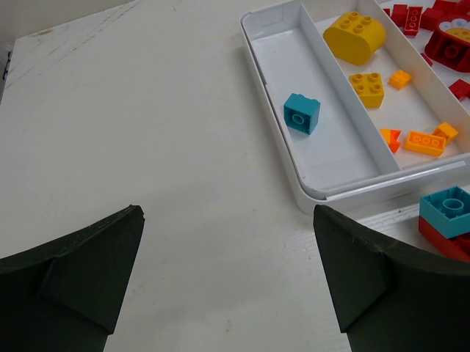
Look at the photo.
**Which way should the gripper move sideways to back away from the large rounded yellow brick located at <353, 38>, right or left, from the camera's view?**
Left

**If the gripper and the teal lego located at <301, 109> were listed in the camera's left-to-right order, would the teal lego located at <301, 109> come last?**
Yes

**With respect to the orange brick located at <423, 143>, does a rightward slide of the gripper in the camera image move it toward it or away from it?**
Toward it

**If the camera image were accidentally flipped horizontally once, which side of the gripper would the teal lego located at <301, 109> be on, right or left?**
Left

